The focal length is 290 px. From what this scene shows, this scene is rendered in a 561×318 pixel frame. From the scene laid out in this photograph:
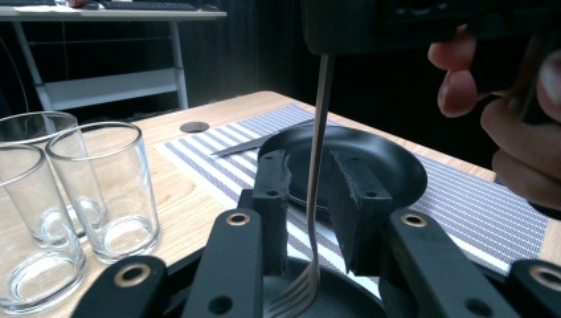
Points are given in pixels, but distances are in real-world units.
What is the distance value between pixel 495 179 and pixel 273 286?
1.204ft

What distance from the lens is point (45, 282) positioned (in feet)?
0.664

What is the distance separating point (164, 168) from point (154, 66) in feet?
6.017

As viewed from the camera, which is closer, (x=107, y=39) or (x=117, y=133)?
(x=117, y=133)

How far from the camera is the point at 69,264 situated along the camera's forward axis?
0.215 meters

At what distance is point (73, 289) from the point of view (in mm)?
222

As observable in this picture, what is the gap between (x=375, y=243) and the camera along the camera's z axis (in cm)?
7.9

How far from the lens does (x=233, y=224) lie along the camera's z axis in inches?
2.71

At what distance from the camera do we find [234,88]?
8.344ft

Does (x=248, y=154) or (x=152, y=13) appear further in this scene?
(x=152, y=13)

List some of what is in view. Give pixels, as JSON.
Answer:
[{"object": "metal fork", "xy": [319, 119]}]

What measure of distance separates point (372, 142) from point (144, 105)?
2070 mm

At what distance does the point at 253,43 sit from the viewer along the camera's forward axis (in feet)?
8.247

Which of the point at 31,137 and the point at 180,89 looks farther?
the point at 180,89

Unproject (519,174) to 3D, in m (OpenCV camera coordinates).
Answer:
(0.102, 0.006, 0.122)

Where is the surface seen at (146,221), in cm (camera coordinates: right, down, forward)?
(-11.6, 5.3, 24.5)

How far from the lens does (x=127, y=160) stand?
0.210 m

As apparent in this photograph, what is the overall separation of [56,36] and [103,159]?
1.855 metres
